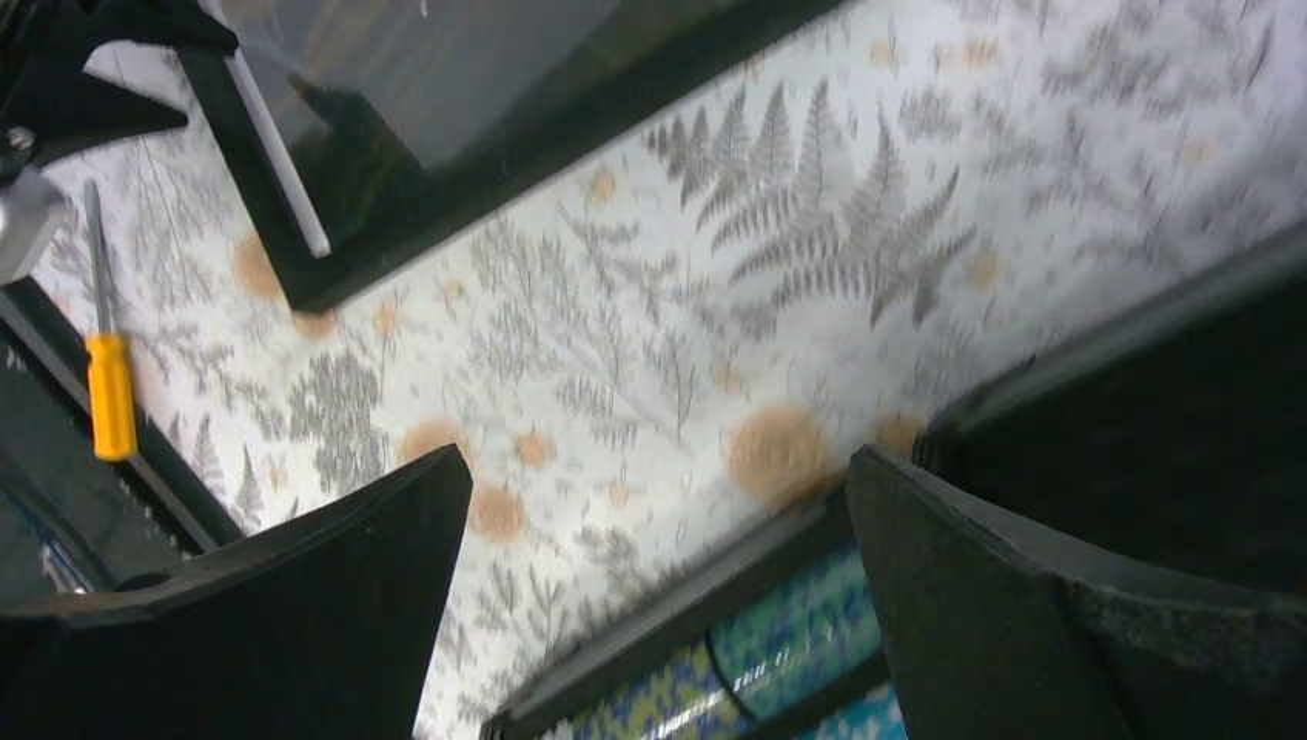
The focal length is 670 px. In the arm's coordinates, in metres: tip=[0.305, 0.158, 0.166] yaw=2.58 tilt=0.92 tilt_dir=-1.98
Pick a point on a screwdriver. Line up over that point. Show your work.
Screwdriver: pixel (107, 373)
Going straight down, the gripper lands at: (731, 426)
Error right in the picture ≈ -0.338 m
Error up in the picture ≈ 0.030 m
Picture right, in the arm's axes = (cos(yaw), sin(yaw)) = (cos(2.58), sin(2.58)) = (-0.846, 0.533)
Picture up, in the arm's axes = (-sin(yaw), cos(yaw)) = (-0.533, -0.846)
Move = error right × picture right + error up × picture up = -0.338 × (-0.846, 0.533) + 0.030 × (-0.533, -0.846) = (0.270, -0.206) m
Goal = tip + move = (0.305, 0.158) + (0.270, -0.206) = (0.575, -0.048) m
Distance to move = √(0.270² + (-0.206)²) = 0.340 m
Lined up before the move (within 0.02 m)? 0.340 ≥ 0.02, so no
